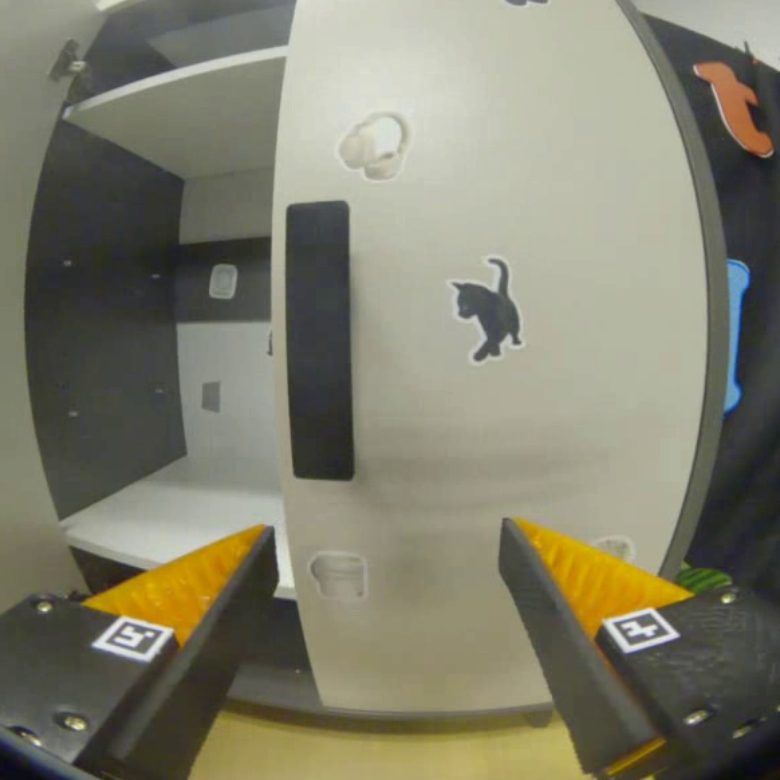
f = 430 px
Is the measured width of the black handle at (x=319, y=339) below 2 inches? yep
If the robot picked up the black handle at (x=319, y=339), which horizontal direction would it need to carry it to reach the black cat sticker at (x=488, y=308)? right
